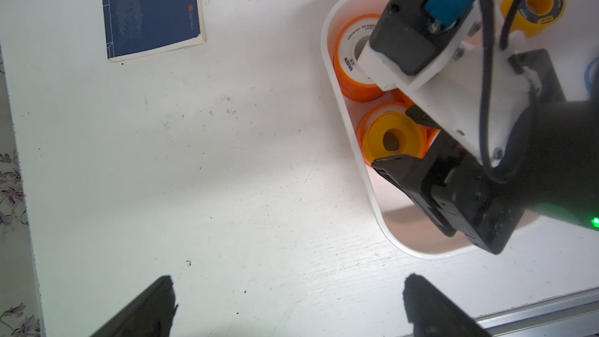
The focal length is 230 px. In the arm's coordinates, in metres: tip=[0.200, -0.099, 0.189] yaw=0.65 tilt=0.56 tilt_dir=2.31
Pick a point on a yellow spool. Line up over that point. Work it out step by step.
Yellow spool: pixel (541, 10)
Where the gripper would land: (305, 217)
Offset right in the picture ~ 0.263 m
Offset up in the picture ~ 0.216 m
Picture right, in the arm's axes = (cos(yaw), sin(yaw)) = (cos(0.65), sin(0.65)) = (0.796, 0.605)
Picture up, in the arm's axes = (-sin(yaw), cos(yaw)) = (-0.605, 0.796)
Move = offset right * picture right + offset up * picture up = 0.263 * (0.796, 0.605) + 0.216 * (-0.605, 0.796) = (0.079, 0.331) m
New position = tip + move = (0.200, -0.099) + (0.079, 0.331) = (0.279, 0.232) m
Length of the move = sqrt(0.079**2 + 0.331**2) = 0.340 m
Lined up before the move (within 0.02 m)? 0.340 >= 0.02, so no
